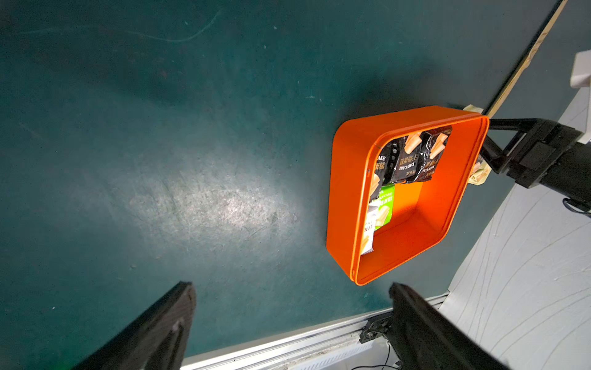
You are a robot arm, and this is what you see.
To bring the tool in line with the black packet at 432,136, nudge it right.
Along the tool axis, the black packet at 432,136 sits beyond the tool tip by 6.8 inches.
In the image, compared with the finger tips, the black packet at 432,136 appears higher.
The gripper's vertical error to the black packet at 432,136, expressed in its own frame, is 0.9 inches up.
